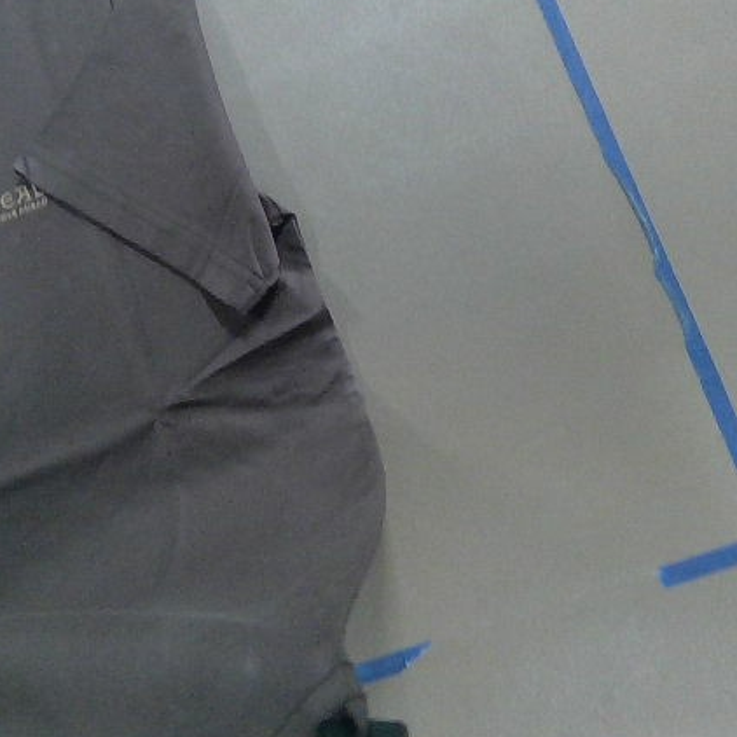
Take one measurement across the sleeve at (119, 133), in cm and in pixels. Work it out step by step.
Physical size ≈ 12.8 cm
Edge pixels: (16, 165), (222, 102)
Size in pixels = √((222 − 16)² + (165 − 102)²) = 215 px
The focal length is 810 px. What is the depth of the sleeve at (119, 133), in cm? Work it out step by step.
Distance = focal length × physical size ÷ size in pixels = 810 × 12.8 ÷ 215 = 48.2 cm
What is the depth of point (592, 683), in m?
0.39
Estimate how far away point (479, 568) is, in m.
0.41
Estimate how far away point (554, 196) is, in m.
0.44
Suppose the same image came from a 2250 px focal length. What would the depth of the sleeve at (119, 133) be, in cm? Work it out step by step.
Distance = focal length × physical size ÷ size in pixels = 2250 × 12.8 ÷ 215 = 134.0 cm
